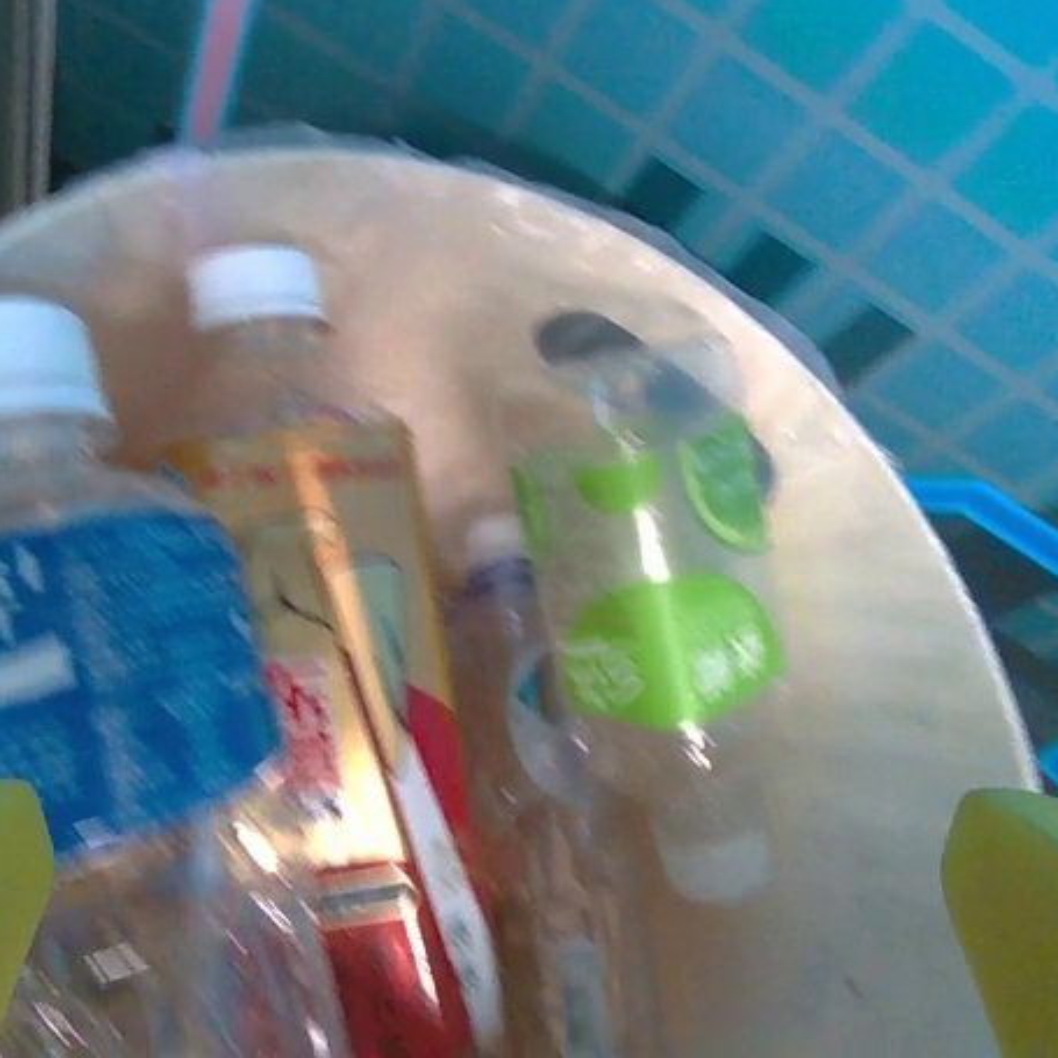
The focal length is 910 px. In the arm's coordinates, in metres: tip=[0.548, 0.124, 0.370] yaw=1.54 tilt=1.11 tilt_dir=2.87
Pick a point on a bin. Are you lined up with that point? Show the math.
Bin: pixel (854, 640)
Going straight down, the gripper lands at: (266, 938)
Error right in the picture ≈ 0.149 m
Error up in the picture ≈ 0.084 m
Picture right, in the arm's axes = (cos(yaw), sin(yaw)) = (cos(1.54), sin(1.54)) = (0.031, 1.000)
Picture up, in the arm's axes = (-sin(yaw), cos(yaw)) = (-1.000, 0.031)
Move = error right · picture right + error up · picture up = 0.149 · (0.031, 1.000) + 0.084 · (-1.000, 0.031) = (-0.079, 0.152) m
Goal = tip + move = (0.548, 0.124) + (-0.079, 0.152) = (0.469, 0.276) m
Length of the move = √((-0.079)² + 0.152²) = 0.171 m
Lined up (within 0.02 m)? 0.171 ≥ 0.02, so no
